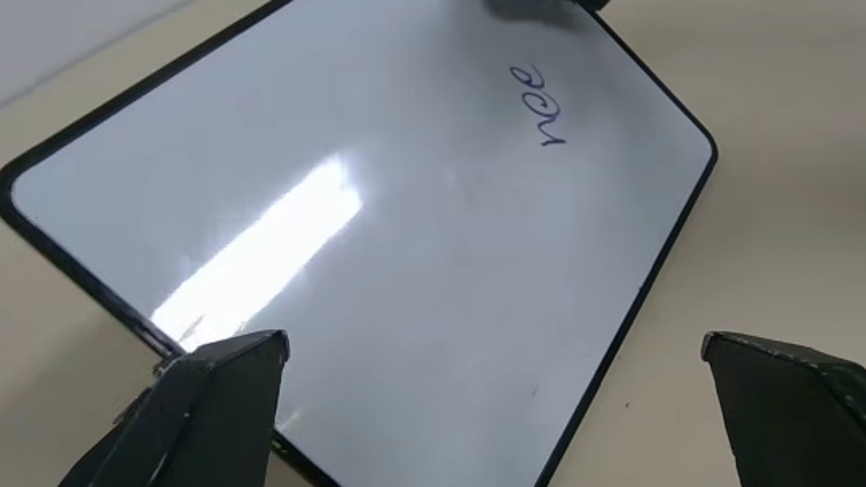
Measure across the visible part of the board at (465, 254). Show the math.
Actual size ≈ 19.8 cm
Opposite edges: (211, 40), (604, 371)
Size in pixels = √((604 - 211)² + (371 - 40)²) = 514 px
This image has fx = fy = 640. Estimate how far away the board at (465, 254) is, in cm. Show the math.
Depth = focal length · actual size / size in pixels = 640 · 19.8 / 514 = 24.7 cm
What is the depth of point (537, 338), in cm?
25.3
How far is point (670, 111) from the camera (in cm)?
34.6
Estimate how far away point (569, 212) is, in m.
0.28
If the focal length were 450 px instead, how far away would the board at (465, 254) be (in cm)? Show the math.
Depth = focal length · actual size / size in pixels = 450 · 19.8 / 514 = 17.3 cm
